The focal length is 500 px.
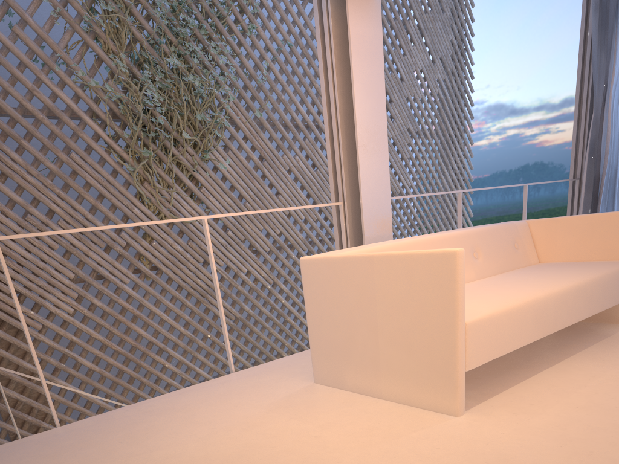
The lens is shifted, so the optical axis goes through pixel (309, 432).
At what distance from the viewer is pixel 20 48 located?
339cm

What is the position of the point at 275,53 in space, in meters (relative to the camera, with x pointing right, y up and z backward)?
(-0.22, 2.42, -3.18)

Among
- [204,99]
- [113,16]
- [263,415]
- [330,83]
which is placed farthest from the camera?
[204,99]

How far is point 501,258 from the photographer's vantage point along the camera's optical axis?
165cm

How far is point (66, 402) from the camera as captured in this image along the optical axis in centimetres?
266

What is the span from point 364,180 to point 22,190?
1.73 m

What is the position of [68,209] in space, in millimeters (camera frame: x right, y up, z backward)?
(-1212, 1114, -2496)

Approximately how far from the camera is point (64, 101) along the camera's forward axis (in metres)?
2.40

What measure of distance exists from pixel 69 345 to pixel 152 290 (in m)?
0.56

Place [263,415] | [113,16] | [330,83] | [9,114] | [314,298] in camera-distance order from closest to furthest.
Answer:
[263,415] → [314,298] → [330,83] → [9,114] → [113,16]

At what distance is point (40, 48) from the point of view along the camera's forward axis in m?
2.36

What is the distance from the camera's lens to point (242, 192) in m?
3.20

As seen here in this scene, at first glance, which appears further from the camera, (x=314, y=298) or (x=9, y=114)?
(x=9, y=114)

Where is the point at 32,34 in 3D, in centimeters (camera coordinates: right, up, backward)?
(-190, 273, -341)

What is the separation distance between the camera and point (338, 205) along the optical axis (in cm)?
184

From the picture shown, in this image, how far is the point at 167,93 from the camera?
9.05ft

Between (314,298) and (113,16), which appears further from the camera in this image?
(113,16)

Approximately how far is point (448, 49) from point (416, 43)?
0.53 metres

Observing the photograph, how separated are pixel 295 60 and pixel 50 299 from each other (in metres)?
3.77

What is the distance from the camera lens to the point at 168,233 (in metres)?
2.90

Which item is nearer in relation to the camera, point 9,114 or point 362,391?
point 362,391

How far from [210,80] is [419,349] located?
8.61 ft

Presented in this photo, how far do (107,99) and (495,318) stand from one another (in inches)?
98.0
